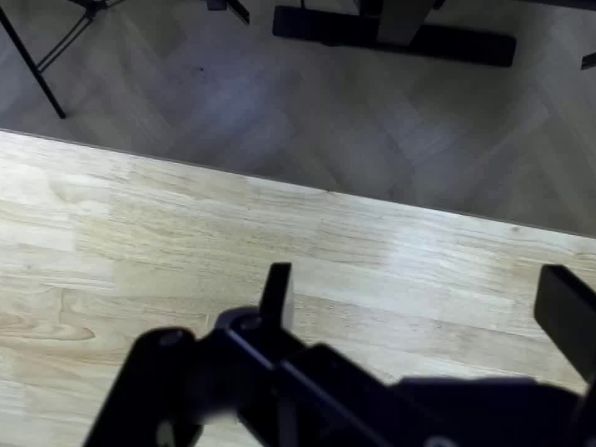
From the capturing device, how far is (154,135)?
1.323 m

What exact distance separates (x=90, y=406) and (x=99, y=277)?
19.4 cm

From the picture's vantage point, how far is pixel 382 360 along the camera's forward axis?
58.9 centimetres

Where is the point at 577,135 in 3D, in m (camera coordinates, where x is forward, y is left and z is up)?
(1.175, -0.750, 0.237)

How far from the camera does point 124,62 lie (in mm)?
1304

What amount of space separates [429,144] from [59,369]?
39.10 inches

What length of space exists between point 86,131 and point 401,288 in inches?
44.07

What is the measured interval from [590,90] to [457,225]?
2.975 feet

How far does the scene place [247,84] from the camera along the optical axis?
1270mm

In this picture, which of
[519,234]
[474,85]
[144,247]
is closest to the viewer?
[519,234]

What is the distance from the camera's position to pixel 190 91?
1293 millimetres

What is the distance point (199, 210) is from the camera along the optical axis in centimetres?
57.8

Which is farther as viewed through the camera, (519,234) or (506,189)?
(506,189)

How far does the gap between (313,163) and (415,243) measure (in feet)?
2.498

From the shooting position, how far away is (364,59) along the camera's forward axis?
121.7cm

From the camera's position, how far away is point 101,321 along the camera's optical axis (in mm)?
627

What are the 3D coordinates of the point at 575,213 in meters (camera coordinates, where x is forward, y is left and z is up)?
(1.213, -0.770, 0.029)

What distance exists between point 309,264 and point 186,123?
2.848 feet

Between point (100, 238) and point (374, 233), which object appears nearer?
point (374, 233)

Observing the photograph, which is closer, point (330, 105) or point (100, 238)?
point (100, 238)

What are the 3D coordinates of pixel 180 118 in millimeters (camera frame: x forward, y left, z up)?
(1308, 325, 295)

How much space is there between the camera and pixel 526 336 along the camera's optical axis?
1.837 feet

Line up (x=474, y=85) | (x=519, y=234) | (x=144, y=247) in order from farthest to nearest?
(x=474, y=85), (x=144, y=247), (x=519, y=234)
